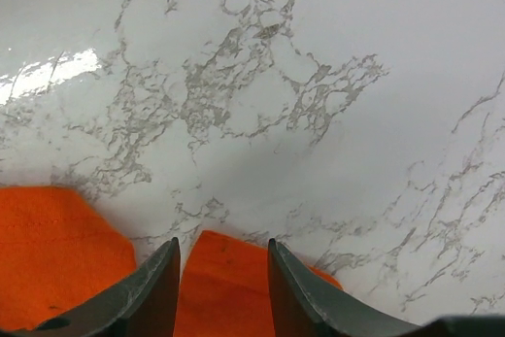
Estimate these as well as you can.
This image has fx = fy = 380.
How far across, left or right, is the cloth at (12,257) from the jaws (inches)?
3.2 to the left

